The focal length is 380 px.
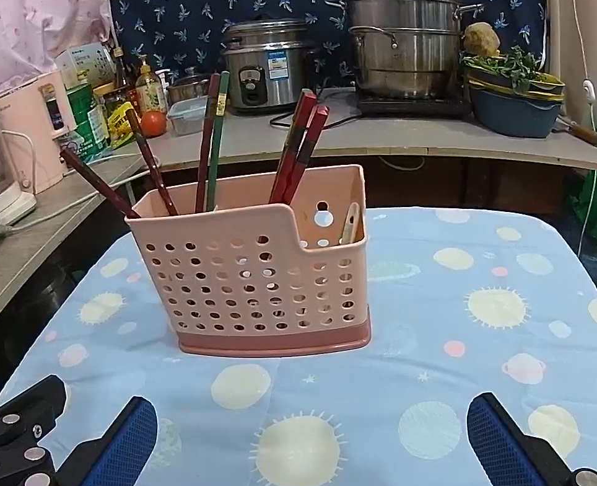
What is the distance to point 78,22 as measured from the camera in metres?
0.963

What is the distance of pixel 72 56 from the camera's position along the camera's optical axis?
38.41 inches

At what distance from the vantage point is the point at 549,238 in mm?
447

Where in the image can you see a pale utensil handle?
(350, 222)

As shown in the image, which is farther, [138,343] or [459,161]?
[459,161]

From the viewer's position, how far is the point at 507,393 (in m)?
0.259

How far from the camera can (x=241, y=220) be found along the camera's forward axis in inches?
10.53

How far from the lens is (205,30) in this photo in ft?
3.764

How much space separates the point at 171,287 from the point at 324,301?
132 millimetres

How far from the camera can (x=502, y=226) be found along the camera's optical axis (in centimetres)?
47.9

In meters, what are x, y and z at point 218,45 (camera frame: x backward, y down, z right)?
(-1.179, -0.684, -0.273)

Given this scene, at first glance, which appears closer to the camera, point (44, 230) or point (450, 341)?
point (450, 341)

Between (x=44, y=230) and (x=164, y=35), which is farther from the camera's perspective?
(x=164, y=35)

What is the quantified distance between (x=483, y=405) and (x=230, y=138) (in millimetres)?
831

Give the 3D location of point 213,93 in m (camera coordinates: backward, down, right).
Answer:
(-0.300, -0.126, -0.071)

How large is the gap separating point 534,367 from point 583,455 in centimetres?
9.4

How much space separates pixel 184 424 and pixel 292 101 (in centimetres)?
88.2

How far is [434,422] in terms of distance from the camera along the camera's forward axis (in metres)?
0.251
